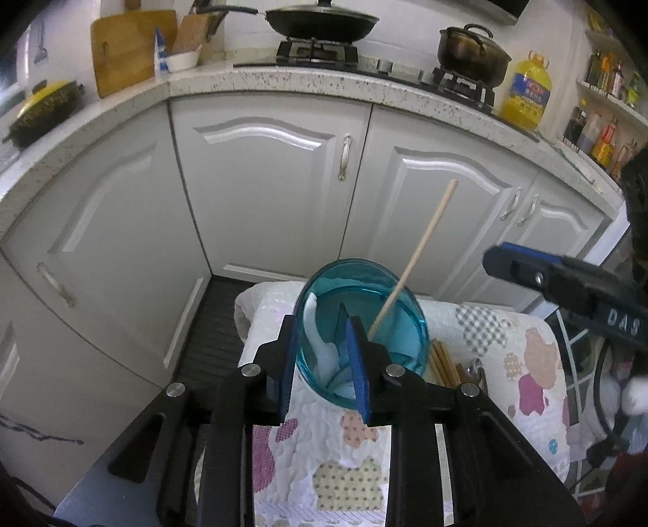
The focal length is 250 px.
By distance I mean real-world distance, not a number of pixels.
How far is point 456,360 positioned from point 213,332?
0.751m

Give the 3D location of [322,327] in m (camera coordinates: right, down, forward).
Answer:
(0.002, 0.056, 0.220)

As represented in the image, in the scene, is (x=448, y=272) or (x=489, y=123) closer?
(x=489, y=123)

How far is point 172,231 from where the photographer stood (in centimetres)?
58.4

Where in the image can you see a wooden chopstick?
(417, 251)

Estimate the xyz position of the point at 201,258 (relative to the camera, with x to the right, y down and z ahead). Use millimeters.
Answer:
(-410, -24, 791)

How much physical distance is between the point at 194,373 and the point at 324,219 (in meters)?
0.631

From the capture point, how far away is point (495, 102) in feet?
2.212

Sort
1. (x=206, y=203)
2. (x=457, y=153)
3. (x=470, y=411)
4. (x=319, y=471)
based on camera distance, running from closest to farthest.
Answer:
(x=470, y=411)
(x=319, y=471)
(x=457, y=153)
(x=206, y=203)

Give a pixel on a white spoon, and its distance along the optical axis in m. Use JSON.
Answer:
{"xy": [320, 345], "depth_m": 0.209}

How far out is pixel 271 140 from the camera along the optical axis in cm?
47.8

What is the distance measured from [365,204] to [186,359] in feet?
2.396

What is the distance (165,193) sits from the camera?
0.513 metres

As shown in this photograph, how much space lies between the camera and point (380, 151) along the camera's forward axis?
1.543ft

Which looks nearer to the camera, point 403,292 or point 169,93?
point 403,292

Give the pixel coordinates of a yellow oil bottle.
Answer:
[527,93]

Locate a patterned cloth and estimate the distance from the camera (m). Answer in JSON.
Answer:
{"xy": [506, 345], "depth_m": 0.322}

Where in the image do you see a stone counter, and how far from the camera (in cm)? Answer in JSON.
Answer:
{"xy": [284, 81], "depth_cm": 35.8}

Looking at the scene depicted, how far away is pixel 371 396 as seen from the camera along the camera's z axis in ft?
0.232

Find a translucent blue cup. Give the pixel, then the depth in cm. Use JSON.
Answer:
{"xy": [399, 324], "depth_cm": 22.4}

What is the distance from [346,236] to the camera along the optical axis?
0.667m

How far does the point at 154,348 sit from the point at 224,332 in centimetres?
28.0

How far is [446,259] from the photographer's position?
678 millimetres
